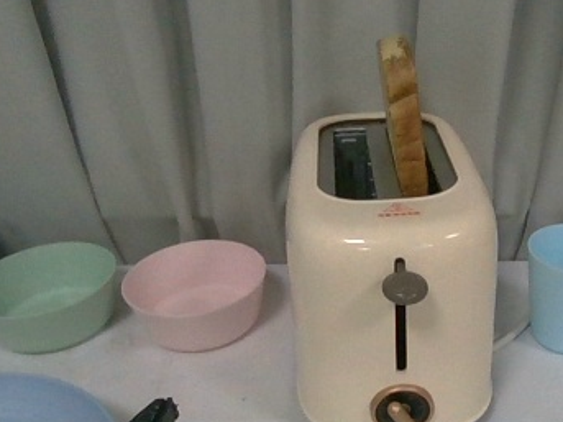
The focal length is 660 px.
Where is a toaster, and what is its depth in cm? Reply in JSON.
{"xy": [393, 273], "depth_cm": 35.0}
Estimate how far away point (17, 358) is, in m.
0.53
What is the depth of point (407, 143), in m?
0.42
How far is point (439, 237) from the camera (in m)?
0.36
